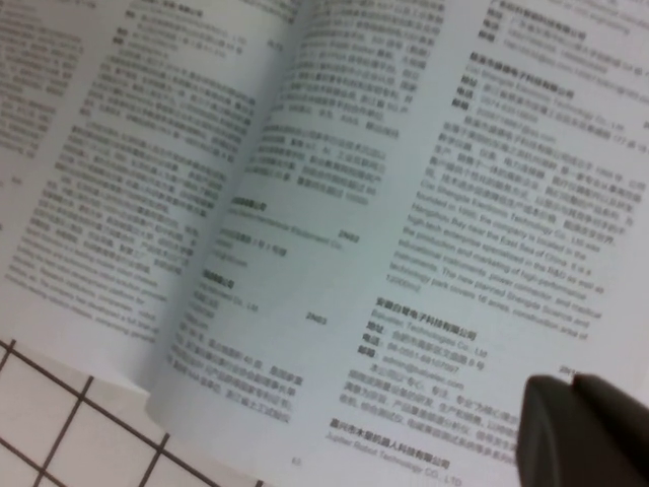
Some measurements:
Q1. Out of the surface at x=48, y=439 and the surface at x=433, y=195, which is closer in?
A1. surface at x=433, y=195

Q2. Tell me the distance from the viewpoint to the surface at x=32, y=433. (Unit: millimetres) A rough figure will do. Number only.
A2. 298

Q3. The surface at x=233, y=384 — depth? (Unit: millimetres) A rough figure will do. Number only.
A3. 249

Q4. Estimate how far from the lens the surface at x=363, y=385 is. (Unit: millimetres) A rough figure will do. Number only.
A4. 239

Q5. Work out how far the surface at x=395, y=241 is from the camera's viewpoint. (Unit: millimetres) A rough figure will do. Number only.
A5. 244

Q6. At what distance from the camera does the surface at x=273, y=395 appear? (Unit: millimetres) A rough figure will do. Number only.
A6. 245

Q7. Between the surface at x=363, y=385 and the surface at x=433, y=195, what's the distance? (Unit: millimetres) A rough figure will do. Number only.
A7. 80

